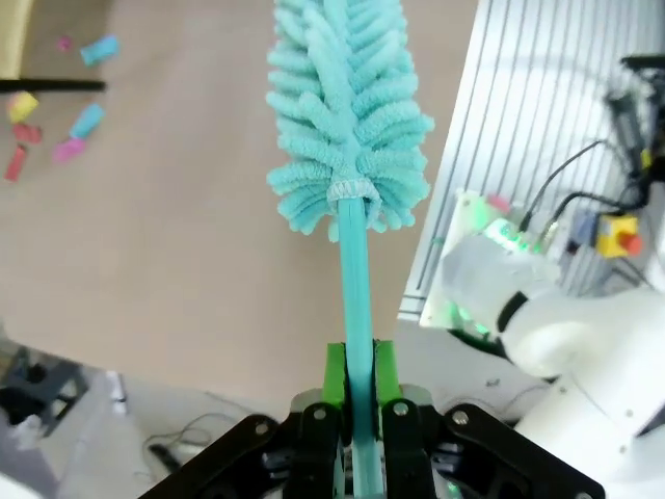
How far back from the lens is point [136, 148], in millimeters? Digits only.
363
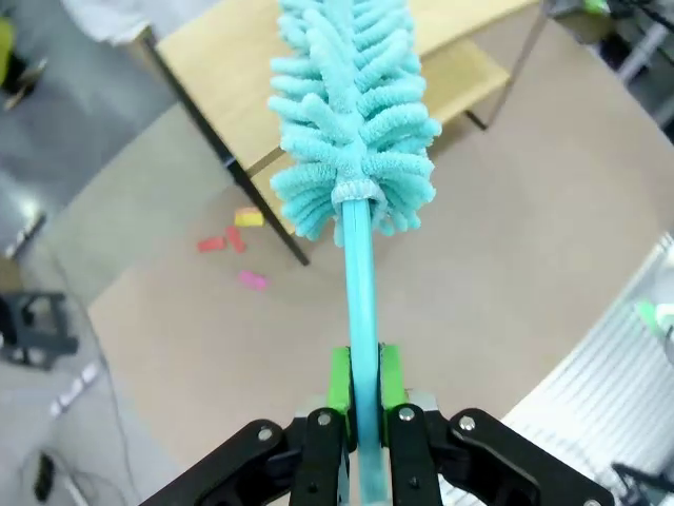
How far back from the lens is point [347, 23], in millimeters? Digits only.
130
